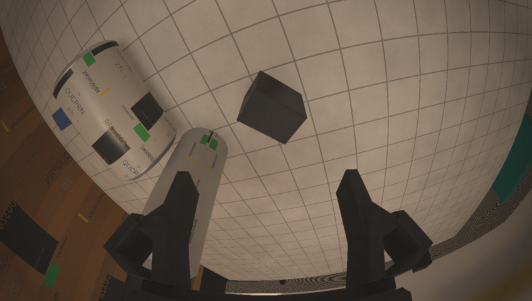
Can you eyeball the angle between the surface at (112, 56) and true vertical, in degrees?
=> 2
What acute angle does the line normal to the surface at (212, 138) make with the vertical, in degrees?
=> 90
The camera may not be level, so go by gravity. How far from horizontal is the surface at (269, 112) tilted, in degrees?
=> 0
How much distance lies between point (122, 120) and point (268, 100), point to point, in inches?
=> 4
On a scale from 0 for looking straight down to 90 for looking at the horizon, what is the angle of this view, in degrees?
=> 40
